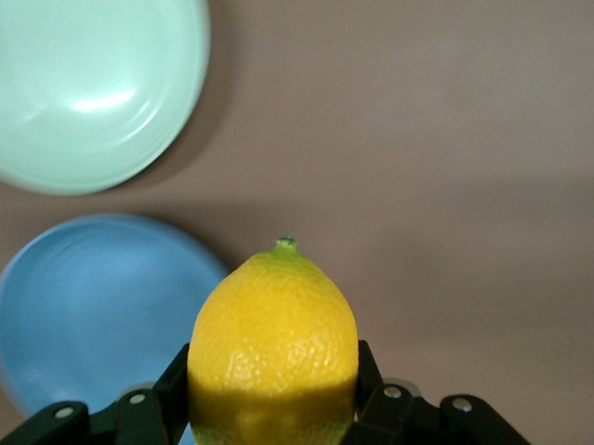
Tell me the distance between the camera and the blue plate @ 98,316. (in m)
0.287
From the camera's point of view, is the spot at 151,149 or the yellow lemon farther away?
spot at 151,149
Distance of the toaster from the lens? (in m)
not found
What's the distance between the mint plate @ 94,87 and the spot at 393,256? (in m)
0.249
